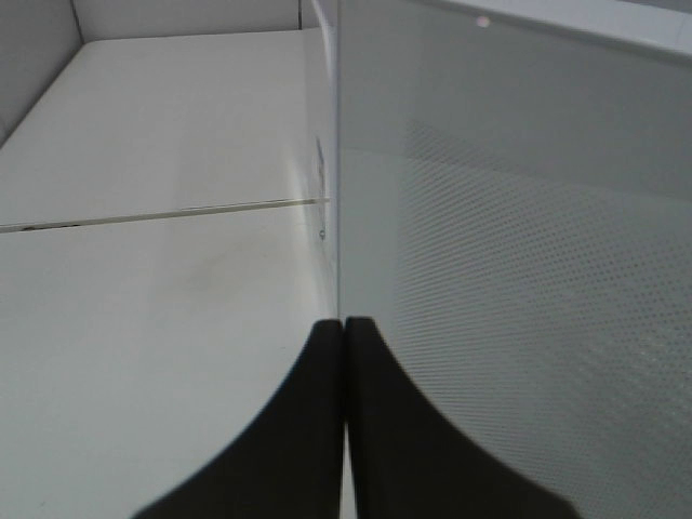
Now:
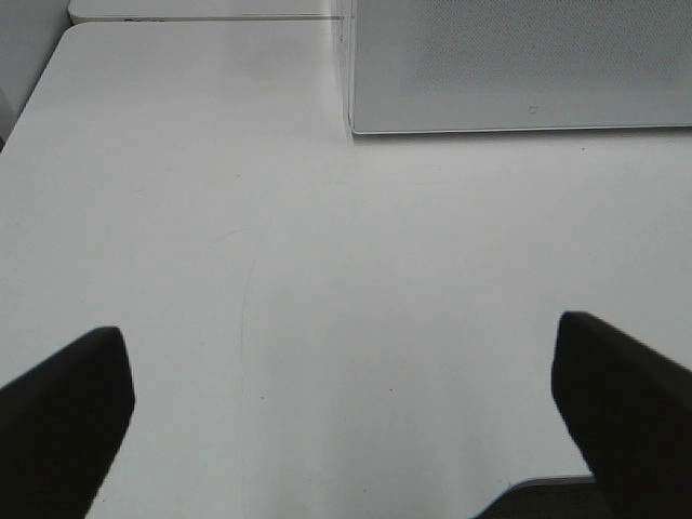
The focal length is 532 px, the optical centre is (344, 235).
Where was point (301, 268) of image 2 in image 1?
out of view
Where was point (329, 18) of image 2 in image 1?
[301, 203]
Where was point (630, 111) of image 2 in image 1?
out of view
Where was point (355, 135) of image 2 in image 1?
hidden
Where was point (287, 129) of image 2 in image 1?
[252, 383]
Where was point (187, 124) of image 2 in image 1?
[93, 393]
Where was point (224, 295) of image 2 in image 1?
out of view
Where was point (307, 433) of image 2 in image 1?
out of view
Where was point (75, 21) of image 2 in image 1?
out of view
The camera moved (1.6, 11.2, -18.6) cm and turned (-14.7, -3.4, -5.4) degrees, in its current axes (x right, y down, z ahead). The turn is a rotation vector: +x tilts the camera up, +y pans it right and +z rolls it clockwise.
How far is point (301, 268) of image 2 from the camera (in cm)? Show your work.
Match in image 1: out of view, so can't triangulate
Estimated depth: about 45.0 cm
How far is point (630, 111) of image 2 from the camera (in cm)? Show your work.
Match in image 1: out of view, so can't triangulate
Estimated depth: about 53.7 cm
